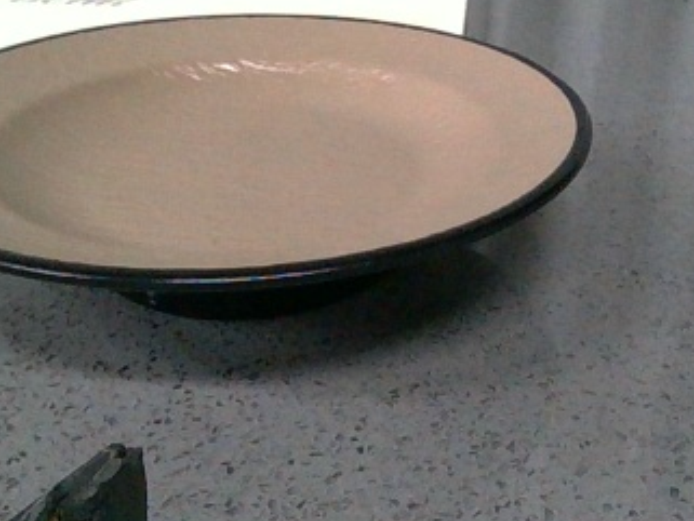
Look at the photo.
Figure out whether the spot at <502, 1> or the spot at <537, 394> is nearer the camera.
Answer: the spot at <537, 394>
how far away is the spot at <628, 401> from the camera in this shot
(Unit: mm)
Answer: about 226 mm
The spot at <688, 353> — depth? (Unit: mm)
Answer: about 245 mm
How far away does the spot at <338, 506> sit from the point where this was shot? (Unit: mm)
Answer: about 196 mm
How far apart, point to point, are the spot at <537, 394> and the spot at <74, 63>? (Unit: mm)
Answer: about 220 mm
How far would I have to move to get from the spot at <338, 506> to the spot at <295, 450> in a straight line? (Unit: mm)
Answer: about 22 mm
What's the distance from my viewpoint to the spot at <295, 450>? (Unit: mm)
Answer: about 213 mm
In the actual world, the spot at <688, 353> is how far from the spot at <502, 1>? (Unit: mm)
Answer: about 454 mm
